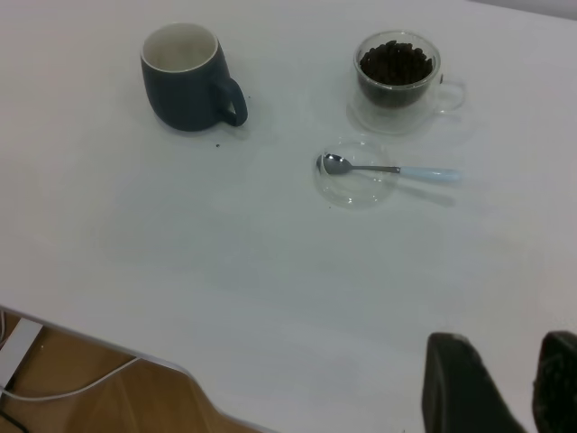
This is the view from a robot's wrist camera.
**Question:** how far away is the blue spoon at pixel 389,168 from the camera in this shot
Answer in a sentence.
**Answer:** The distance between the lens and the blue spoon at pixel 389,168 is 57.5 cm.

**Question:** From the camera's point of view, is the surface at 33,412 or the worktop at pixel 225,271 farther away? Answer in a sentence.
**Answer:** Between the worktop at pixel 225,271 and the surface at 33,412, the more distant from the lens is the surface at 33,412.

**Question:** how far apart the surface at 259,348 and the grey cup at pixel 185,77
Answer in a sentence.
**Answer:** Taking depth into account, the surface at 259,348 and the grey cup at pixel 185,77 are 27.2 cm apart.

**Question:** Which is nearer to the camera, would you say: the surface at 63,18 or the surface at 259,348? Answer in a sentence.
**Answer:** Weighing the surface at 63,18 against the surface at 259,348 for camera distance, the nearer is the surface at 259,348.

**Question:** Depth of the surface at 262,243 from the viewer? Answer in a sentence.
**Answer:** Relative to the camera, the surface at 262,243 sits at a depth of 53.4 cm.

